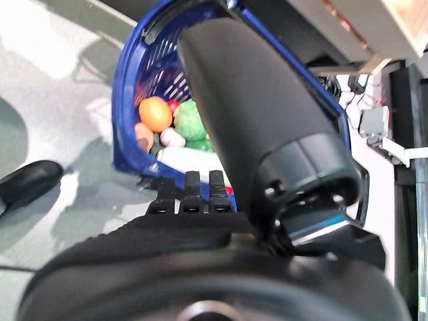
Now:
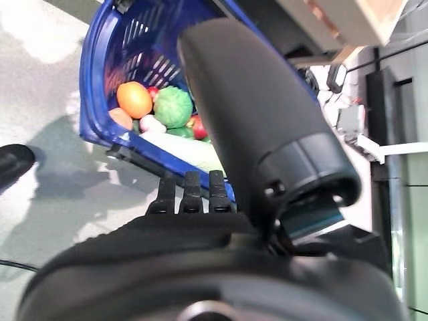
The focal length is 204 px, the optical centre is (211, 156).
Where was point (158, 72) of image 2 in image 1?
[178, 87]
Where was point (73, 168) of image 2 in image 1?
[98, 181]
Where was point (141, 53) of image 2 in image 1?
[163, 70]
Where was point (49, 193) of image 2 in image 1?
[77, 206]
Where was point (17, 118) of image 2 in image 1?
[46, 135]
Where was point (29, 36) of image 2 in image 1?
[55, 55]
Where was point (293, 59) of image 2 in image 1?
[315, 68]
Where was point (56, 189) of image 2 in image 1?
[83, 202]
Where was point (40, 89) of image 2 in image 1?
[66, 106]
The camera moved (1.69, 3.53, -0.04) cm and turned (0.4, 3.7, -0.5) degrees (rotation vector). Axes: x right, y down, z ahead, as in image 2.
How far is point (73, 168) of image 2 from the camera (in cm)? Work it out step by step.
In image 1: (98, 181)
Lens distortion: small
Without the rotation = (98, 181) rotated by (-0.4, -3.7, 0.5) degrees = (80, 182)
Disparity in y = 182 − 168 = 14 px
Pixels from centre = 182 − 156 = 26 px
Depth = (focal length × move down − pixels from centre × move ahead) ÷ disparity = (204 × 3.53 − 26 × (-0.04)) ÷ 14 = (720.12 − (-1.04)) ÷ 14 = 721.16 ÷ 14 = 51.5 cm
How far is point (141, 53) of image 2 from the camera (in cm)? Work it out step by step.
In image 1: (163, 70)
Lens distortion: small
Without the rotation = (163, 70) rotated by (-0.4, -3.7, 0.5) degrees = (150, 70)
Disparity in y = 70 − 53 = 17 px
Pixels from centre = 70 − 156 = -86 px
Depth = (focal length × move down − pixels from centre × move ahead) ÷ disparity = (204 × 3.53 − (-86) × (-0.04)) ÷ 17 = (720.12 − 3.44) ÷ 17 = 716.68 ÷ 17 = 42.2 cm
